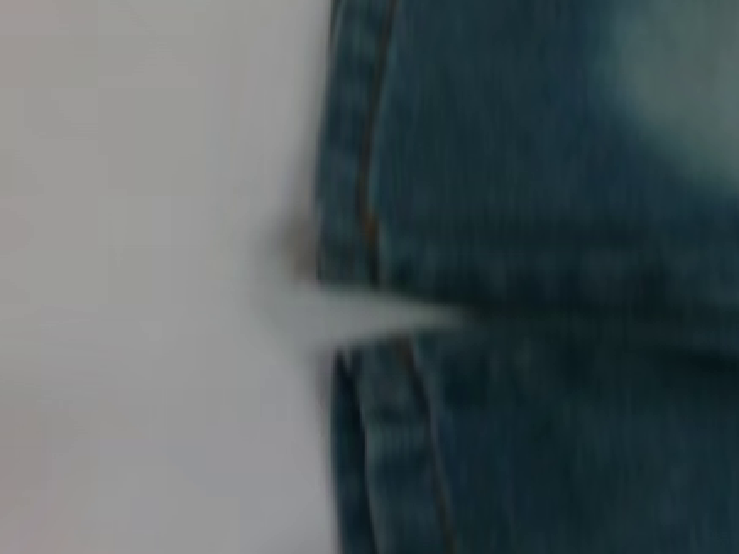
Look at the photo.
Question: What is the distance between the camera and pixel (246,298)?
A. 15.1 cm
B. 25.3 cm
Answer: B.

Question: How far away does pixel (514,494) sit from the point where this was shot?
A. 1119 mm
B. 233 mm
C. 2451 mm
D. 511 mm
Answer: B.

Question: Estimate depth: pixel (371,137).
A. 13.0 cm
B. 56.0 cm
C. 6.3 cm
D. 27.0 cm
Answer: D.

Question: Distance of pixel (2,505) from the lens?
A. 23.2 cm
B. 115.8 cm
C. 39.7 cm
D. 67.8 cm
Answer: A.

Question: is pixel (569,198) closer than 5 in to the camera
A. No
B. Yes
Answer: A.

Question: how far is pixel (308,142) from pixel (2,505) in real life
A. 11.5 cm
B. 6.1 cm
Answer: A.

